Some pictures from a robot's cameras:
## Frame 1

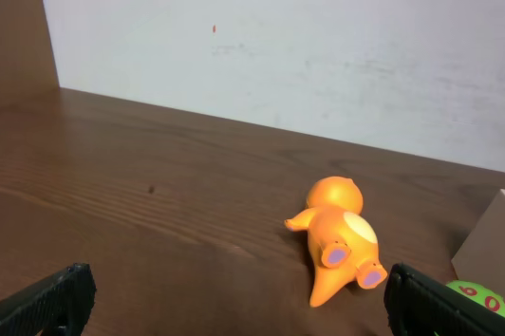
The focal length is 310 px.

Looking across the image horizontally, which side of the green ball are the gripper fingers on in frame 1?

left

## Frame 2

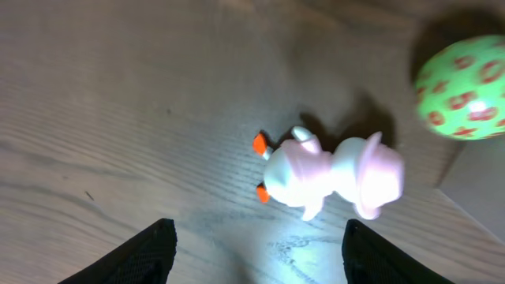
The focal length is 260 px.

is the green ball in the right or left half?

right

